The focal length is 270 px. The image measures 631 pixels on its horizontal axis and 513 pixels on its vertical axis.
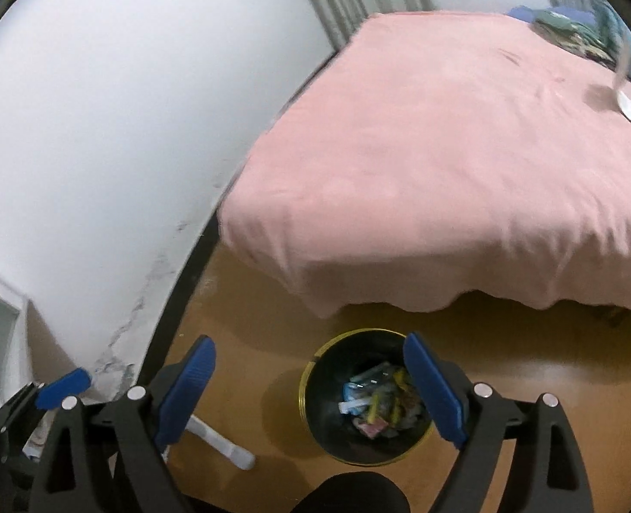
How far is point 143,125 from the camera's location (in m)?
0.744

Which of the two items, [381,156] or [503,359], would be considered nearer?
[381,156]

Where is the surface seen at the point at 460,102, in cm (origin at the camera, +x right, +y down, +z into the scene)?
(30.5, -32.9, 43.1)

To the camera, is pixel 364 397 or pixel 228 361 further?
pixel 228 361

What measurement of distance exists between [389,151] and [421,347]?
38.3 cm

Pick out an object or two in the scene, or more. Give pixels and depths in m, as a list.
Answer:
- pink cover (460,157): 0.343 m
- dark skirting (189,279): 1.016 m

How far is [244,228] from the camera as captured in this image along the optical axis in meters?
0.478

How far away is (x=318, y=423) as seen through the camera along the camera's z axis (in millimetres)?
413

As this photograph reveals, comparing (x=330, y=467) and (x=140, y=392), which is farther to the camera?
(x=330, y=467)

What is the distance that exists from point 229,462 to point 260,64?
6.146ft

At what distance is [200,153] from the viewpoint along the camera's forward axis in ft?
3.336

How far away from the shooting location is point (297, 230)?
40.2 cm

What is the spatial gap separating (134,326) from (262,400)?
56.2 centimetres

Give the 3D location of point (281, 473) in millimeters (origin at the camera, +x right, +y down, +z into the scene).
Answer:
(-92, 589, 541)

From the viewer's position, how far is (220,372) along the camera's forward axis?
0.775m

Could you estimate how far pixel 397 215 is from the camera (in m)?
0.331

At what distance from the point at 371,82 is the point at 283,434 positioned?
0.979 meters

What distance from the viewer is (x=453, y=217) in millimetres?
292
